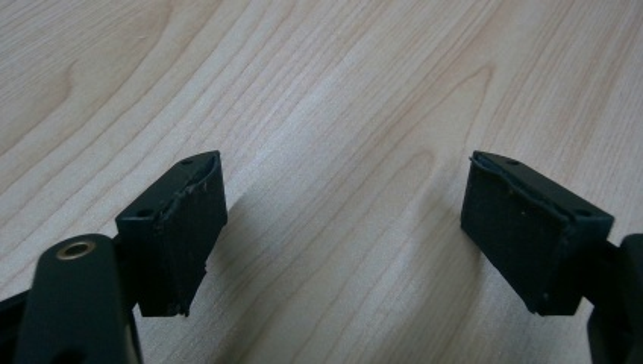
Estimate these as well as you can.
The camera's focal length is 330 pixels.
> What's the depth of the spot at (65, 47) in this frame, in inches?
5.2in
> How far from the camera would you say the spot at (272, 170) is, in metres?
0.111m
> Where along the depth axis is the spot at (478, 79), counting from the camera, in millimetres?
127mm
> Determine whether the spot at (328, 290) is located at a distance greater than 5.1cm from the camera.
yes
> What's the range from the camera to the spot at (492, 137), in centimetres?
11.7cm
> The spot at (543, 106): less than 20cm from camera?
yes
